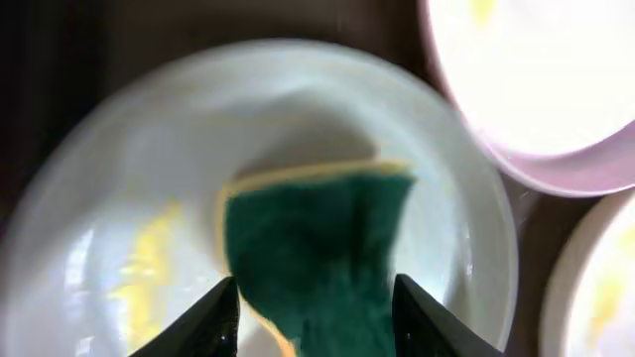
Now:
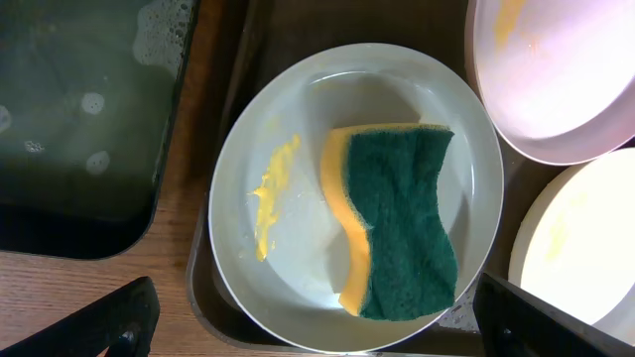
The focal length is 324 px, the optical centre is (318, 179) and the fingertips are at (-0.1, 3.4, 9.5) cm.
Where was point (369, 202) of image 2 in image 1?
[280, 306]
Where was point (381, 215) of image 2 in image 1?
[306, 321]
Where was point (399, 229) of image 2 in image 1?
[338, 340]
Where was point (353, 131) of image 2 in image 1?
[239, 190]
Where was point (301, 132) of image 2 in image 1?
[182, 192]
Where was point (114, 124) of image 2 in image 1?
out of view
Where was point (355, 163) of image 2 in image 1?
[241, 246]
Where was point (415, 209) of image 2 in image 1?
[364, 300]
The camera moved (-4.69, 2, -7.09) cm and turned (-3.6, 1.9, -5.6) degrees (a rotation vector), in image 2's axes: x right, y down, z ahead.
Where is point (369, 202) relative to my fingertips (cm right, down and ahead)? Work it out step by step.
Match in image 1: (280, 306)
Lens distortion: small
With the camera's turn undone = (280, 306) rotated by (3.6, -1.9, 5.6) degrees = (259, 279)
Disparity in x = 259 - 369 = -110 px
Pixels from centre = 259 - 318 = -59 px
Depth = (focal length × move right - pixels from centre × move ahead) / disparity = (324 × (-4.69) - (-59) × (-7.09)) / (-110) = (-1519.56 - 418.31) / (-110) = -1937.87 / (-110) = 17.6 cm
Right of the camera = (x - centre x) × depth / focal length = (369 - 318) × 17.6 / 324 = 2.8 cm
Down from the camera = (y - centre y) × depth / focal length = (202 - 179) × 17.6 / 324 = 1.2 cm
From the fingertips = (right, down, depth) - fingertips = (2.8, 1.2, 17.6) - (-0.1, 3.4, 9.5) = (2.9, -2.2, 8.1) cm
Would the fingertips close on that exact spot? no
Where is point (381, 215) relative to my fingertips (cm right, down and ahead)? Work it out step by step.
Match in image 1: (306, 321)
Lens distortion: small
With the camera's turn undone = (306, 321) rotated by (3.6, -1.9, 5.6) degrees = (283, 295)
Disparity in x = 283 - 381 = -98 px
Pixels from centre = 283 - 318 = -35 px
Depth = (focal length × move right - pixels from centre × move ahead) / disparity = (324 × (-4.69) - (-35) × (-7.09)) / (-98) = (-1519.56 - 248.15) / (-98) = -1767.71 / (-98) = 18.0 cm
Right of the camera = (x - centre x) × depth / focal length = (381 - 318) × 18.0 / 324 = 3.5 cm
Down from the camera = (y - centre y) × depth / focal length = (215 - 179) × 18.0 / 324 = 2.0 cm
From the fingertips = (right, down, depth) - fingertips = (3.5, 2.0, 18.0) - (-0.1, 3.4, 9.5) = (3.6, -1.4, 8.5) cm
Would the fingertips close on that exact spot? no
